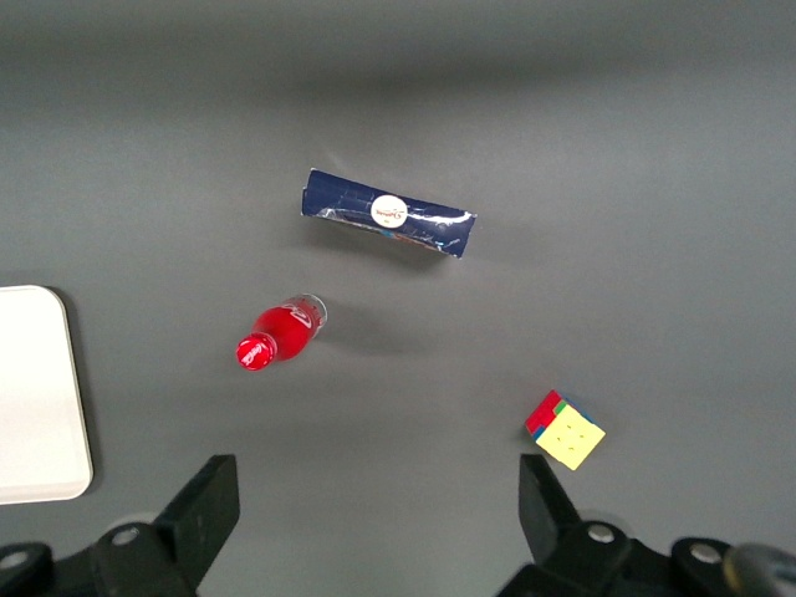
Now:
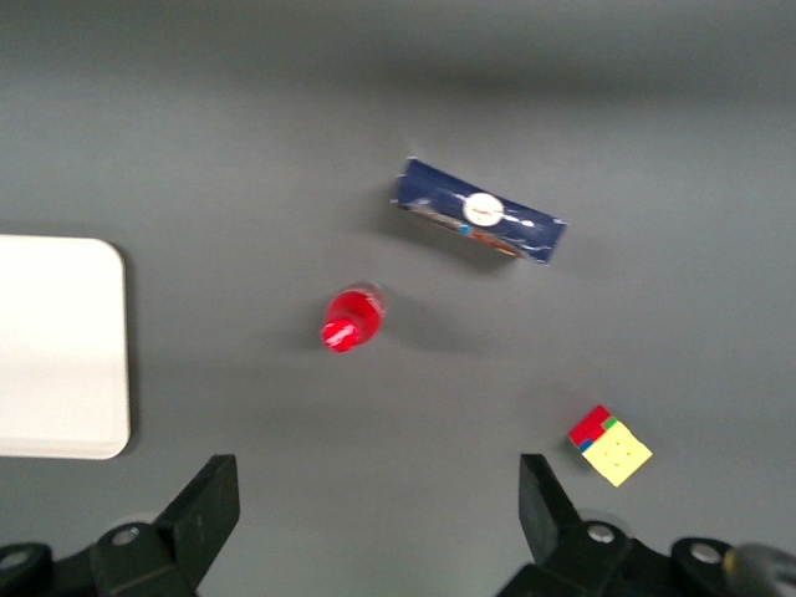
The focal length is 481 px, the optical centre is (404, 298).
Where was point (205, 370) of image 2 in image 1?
[158, 399]
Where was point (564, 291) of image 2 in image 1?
[501, 281]
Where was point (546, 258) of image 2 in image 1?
[461, 252]
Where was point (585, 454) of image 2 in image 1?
[538, 441]
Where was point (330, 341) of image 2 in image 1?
[243, 361]
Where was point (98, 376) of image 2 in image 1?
[54, 418]
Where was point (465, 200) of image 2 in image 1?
[371, 205]
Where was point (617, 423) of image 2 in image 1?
[567, 407]
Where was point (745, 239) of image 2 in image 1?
[676, 207]
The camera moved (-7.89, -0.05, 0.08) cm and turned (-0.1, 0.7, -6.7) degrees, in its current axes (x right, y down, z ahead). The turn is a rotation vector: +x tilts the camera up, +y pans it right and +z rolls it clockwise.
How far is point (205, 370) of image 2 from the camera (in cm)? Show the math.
Match in image 1: (158, 399)
Lens distortion: small
Corrected for the turn = (158, 399) rotated by (0.1, -0.7, 6.7) degrees = (140, 369)
Shift in x = 140 − 205 = -65 px
Pixels from centre = 140 − 404 = -264 px
Depth = (focal length × move right − pixels from centre × move ahead) ÷ shift = (481 × (-7.89) − (-264) × 0.08) ÷ (-65) = (-3795.09 − (-21.12)) ÷ (-65) = -3773.97 ÷ (-65) = 58.1 cm
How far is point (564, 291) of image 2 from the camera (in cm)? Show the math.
Match in image 1: (501, 281)
Lens distortion: small
Corrected for the turn = (501, 281) rotated by (0.1, -0.7, 6.7) degrees = (496, 291)
Shift in x = 496 − 564 = -68 px
Pixels from centre = 496 − 404 = 92 px
Depth = (focal length × move right − pixels from centre × move ahead) ÷ shift = (481 × (-7.89) − 92 × 0.08) ÷ (-68) = (-3795.09 − 7.36) ÷ (-68) = -3802.45 ÷ (-68) = 55.9 cm
